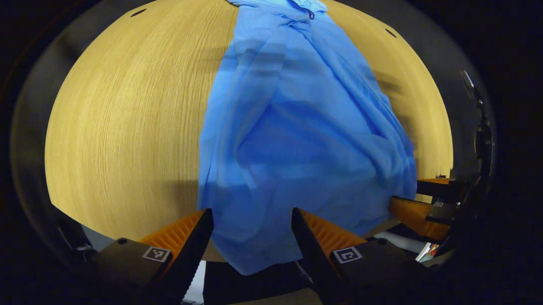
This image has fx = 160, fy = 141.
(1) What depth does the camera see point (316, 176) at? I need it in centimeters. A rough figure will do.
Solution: 17
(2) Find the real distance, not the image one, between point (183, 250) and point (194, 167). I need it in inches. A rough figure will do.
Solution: 4
